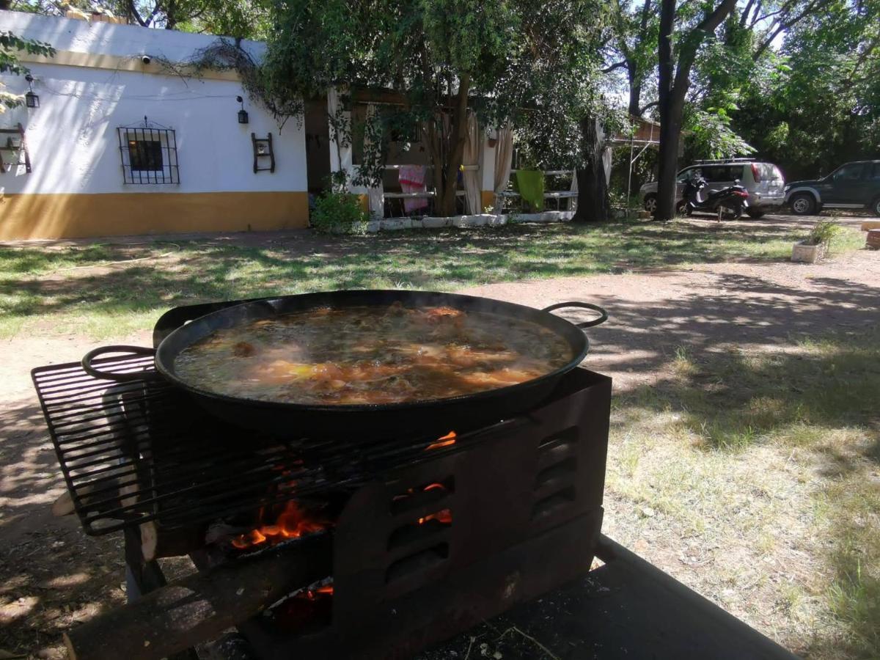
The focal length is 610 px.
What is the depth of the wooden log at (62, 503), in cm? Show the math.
Edge pixels: (66, 490), (66, 515)
Real size ≈ 6.5 cm
Apparent size = 515 - 490 = 25 px
Distance from the camera = focal length * real size / apparent size = 610 * 6.5 / 25 = 158.6 cm
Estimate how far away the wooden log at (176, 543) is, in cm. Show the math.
Edge pixels: (141, 541), (204, 535)
Real size ≈ 16.5 cm
Apparent size = sqrt((204 - 141)^2 + (541 - 535)^2) = 63 px
Distance from the camera = focal length * real size / apparent size = 610 * 16.5 / 63 = 159.8 cm
